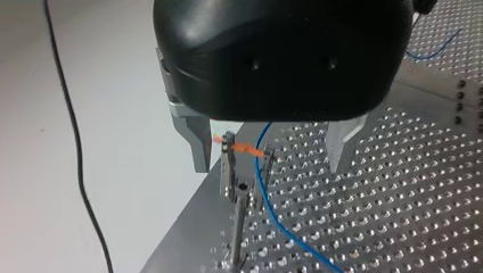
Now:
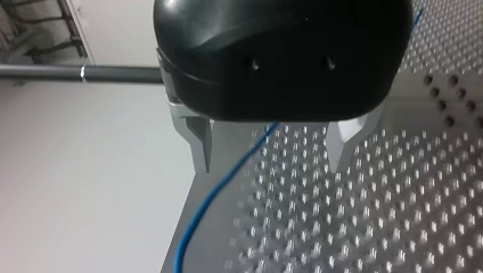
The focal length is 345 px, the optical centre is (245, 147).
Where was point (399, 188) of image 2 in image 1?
[395, 151]
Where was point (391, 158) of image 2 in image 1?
[400, 131]
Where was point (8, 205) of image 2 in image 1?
[91, 88]
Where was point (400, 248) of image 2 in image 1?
[376, 184]
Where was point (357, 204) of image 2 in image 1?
[361, 152]
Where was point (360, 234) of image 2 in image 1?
[354, 169]
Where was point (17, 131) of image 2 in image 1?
[108, 27]
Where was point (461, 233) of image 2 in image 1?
[422, 190]
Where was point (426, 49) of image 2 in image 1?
[475, 58]
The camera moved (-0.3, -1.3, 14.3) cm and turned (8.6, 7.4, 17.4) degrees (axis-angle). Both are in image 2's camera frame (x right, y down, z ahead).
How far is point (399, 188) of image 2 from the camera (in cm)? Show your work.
In image 1: (395, 151)
Lens distortion: small
Without the rotation = (395, 151) rotated by (-8.6, -7.4, -17.4) degrees = (348, 164)
Parallax in x = 348 − 399 = -51 px
Pixels from centre = 348 − 245 = 103 px
Depth = (focal length × move right − pixels from centre × move ahead) / parallax = (345 × (-0.3) − 103 × 14.3) / (-51) = (-103.5 − 1472.9) / (-51) = -1576.4 / (-51) = 30.9 cm
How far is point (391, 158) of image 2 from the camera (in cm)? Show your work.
In image 1: (400, 131)
Lens distortion: small
Without the rotation = (400, 131) rotated by (-8.6, -7.4, -17.4) degrees = (346, 145)
Parallax in x = 346 − 391 = -45 px
Pixels from centre = 346 − 245 = 101 px
Depth = (focal length × move right − pixels from centre × move ahead) / parallax = (345 × (-0.3) − 101 × 14.3) / (-45) = (-103.5 − 1444.3) / (-45) = -1547.8 / (-45) = 34.4 cm
